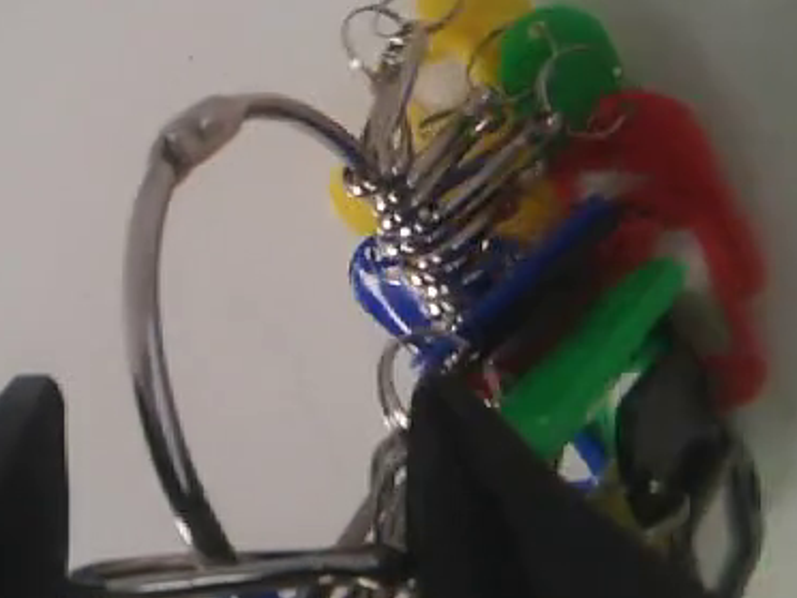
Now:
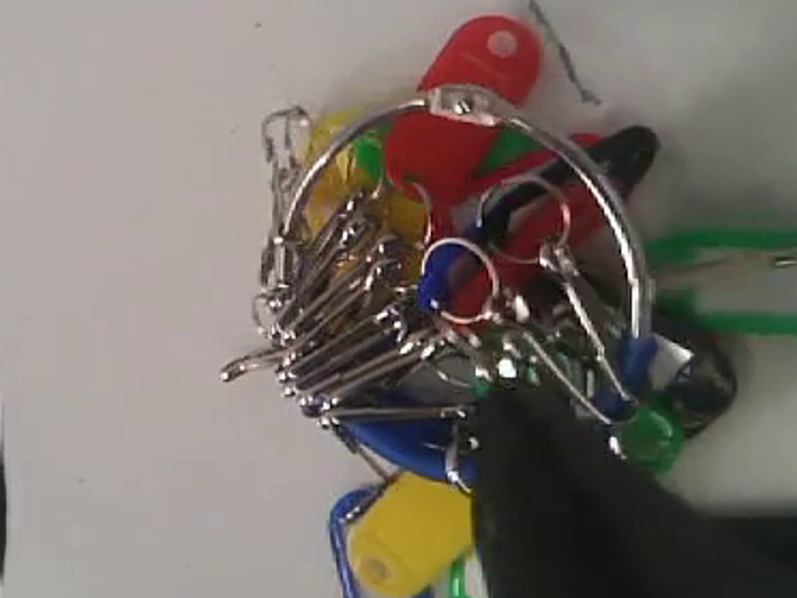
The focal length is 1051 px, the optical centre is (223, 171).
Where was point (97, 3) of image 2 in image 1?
[28, 43]
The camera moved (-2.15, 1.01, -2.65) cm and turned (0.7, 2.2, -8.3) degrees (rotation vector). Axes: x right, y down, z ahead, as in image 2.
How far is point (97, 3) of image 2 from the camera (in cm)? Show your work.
In image 1: (28, 43)
Lens distortion: small
Without the rotation = (28, 43) rotated by (-0.7, -2.2, 8.3) degrees = (6, 25)
Shift in x = 6 - 97 = -91 px
Pixels from centre = 6 - 223 = -217 px
Depth = (focal length * move right - pixels from centre * move ahead) / shift = (1051 * (-2.15) - (-217) * (-2.65)) / (-91) = (-2259.65 - 575.05) / (-91) = -2834.7 / (-91) = 31.2 cm
